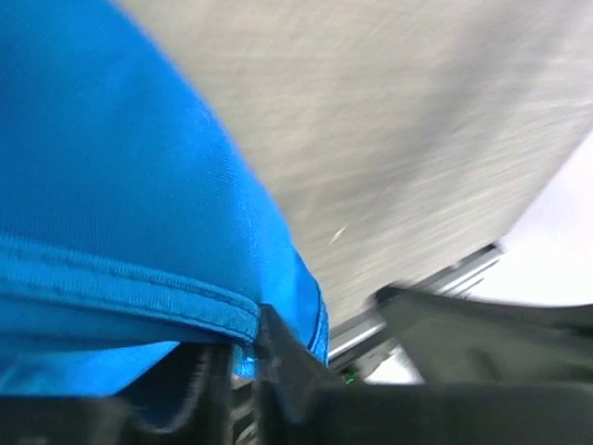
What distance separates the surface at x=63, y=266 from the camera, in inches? 3.3 in.
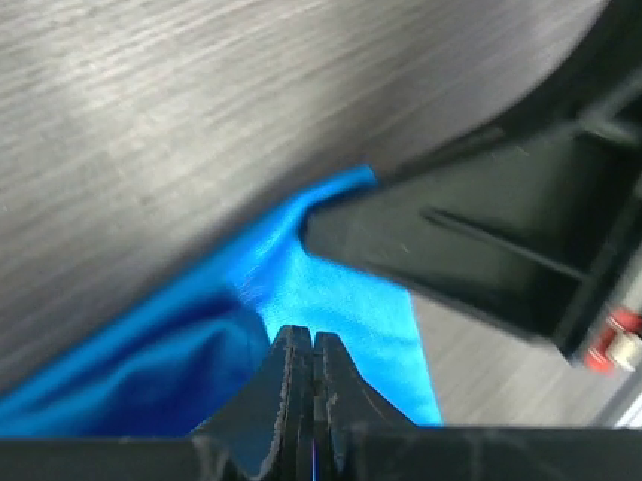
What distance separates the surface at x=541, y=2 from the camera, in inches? 9.5 in.
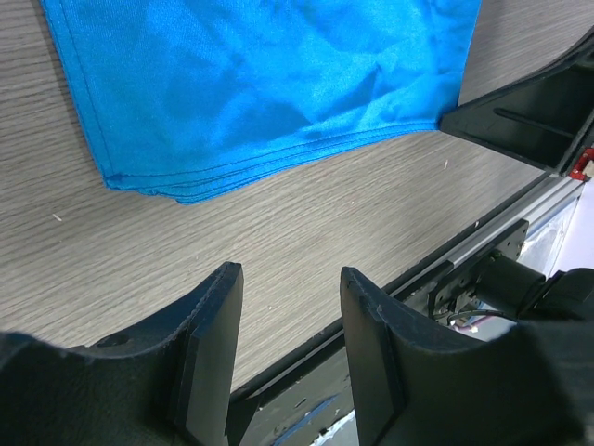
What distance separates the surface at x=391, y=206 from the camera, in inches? 11.5 in.
